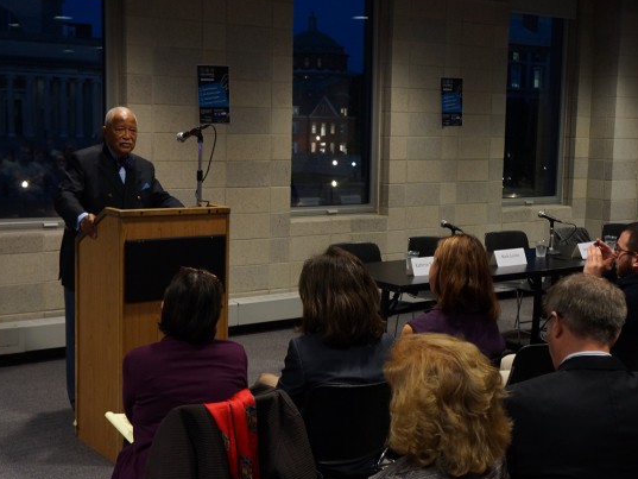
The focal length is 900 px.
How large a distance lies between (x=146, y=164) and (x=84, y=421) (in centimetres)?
138

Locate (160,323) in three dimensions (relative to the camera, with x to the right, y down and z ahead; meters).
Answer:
(-0.49, 0.26, 2.81)

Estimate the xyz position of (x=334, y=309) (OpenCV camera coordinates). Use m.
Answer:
(0.05, 0.23, 2.91)

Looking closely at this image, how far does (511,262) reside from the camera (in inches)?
246

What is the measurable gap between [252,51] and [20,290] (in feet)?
8.33

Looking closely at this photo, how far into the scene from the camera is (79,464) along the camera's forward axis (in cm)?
436

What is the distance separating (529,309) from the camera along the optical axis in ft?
27.9

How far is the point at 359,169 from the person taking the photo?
27.0 feet

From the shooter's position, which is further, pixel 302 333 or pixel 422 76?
pixel 422 76

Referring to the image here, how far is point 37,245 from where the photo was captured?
6.31 meters

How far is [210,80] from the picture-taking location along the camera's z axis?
22.6 ft

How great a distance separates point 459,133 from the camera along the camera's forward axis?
332 inches

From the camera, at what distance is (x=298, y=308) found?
24.4 ft

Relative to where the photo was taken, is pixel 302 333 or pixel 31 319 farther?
pixel 31 319

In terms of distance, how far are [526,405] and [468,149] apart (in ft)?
21.6

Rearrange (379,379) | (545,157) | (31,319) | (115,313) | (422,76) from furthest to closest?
(545,157) → (422,76) → (31,319) → (115,313) → (379,379)

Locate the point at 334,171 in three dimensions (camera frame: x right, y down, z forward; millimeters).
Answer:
(138, -607, 8109)

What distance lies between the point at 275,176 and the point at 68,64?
183cm

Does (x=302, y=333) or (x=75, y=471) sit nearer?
(x=302, y=333)

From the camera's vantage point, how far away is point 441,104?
8.26m

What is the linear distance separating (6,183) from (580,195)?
19.5 ft

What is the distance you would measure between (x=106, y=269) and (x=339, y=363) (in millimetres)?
1696

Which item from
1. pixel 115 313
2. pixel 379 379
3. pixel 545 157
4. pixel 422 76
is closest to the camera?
pixel 379 379
